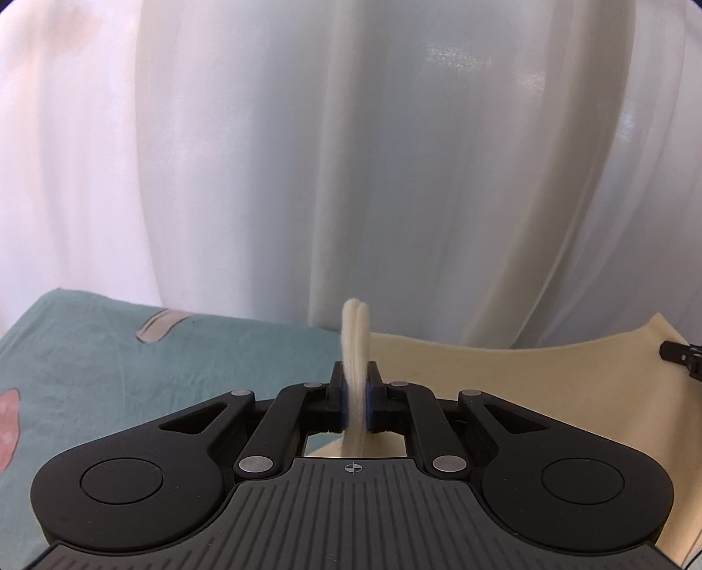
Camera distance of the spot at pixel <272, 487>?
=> 0.05 metres
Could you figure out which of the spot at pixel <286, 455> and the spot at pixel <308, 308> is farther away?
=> the spot at pixel <308, 308>
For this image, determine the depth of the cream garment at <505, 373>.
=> 0.19 metres
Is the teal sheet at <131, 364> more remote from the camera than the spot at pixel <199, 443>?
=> yes
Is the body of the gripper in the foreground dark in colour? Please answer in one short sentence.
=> Yes, the body of the gripper is dark in colour.
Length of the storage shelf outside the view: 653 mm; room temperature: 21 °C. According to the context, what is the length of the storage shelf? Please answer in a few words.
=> 653 mm
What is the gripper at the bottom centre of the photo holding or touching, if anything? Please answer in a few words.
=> A piece of cream fabric
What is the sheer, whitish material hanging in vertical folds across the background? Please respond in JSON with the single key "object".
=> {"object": "curtain"}
